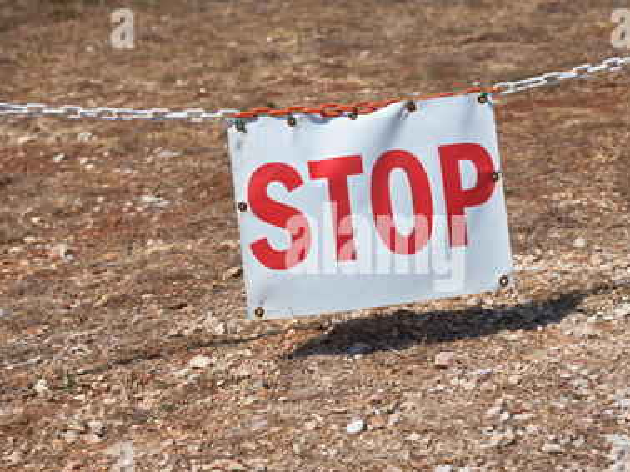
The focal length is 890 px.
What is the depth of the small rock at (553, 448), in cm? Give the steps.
Opposite edges: (540, 448), (564, 449)
True size ≈ 7.9 cm
Size in pixels = √((564 - 540)² + (449 - 448)²) = 24 px
Depth = focal length · true size / size in pixels = 890 · 7.9 / 24 = 293.0 cm
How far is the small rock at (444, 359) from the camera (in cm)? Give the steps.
Opposite edges: (433, 358), (454, 358)
True size ≈ 8.3 cm
Size in pixels = 454 - 433 = 21 px
Depth = focal length · true size / size in pixels = 890 · 8.3 / 21 = 351.8 cm
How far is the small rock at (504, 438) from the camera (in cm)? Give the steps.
Opposite edges: (490, 444), (515, 433)
True size ≈ 9.1 cm
Size in pixels = √((515 - 490)² + (444 - 433)²) = 27 px
Depth = focal length · true size / size in pixels = 890 · 9.1 / 27 = 300.0 cm
